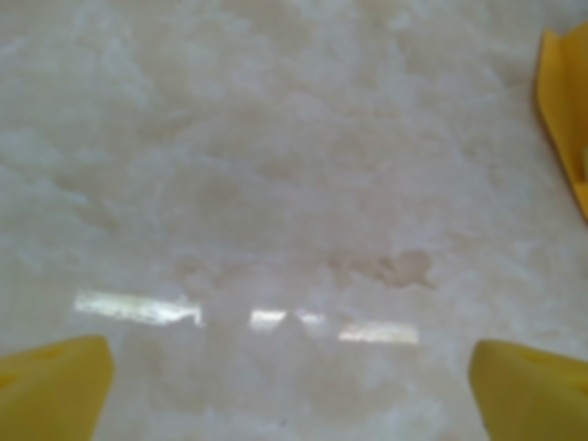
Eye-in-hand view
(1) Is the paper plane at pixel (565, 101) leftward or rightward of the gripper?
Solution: right
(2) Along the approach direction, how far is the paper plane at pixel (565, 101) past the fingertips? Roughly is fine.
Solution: 25 cm
